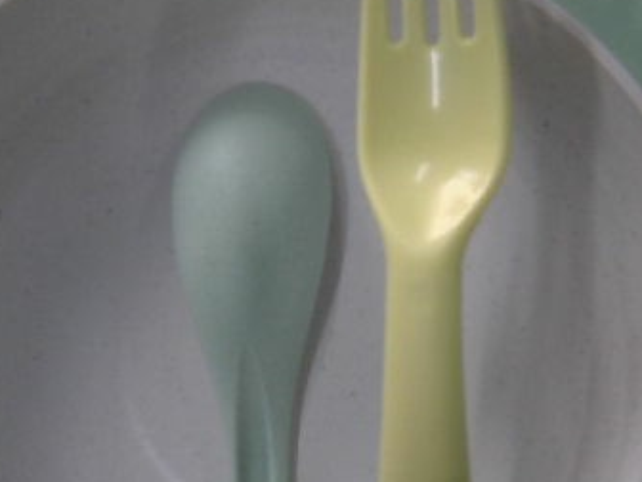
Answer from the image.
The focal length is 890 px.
Can the camera see the spoon right now? (Y/N) Y
Identify whichever of the spot at pixel (400, 421) and the plate at (602, 360) lies farther from the camera. Tell me briefly. Don't guess: give "none" if it isn't shown. The plate at (602, 360), I'd say.
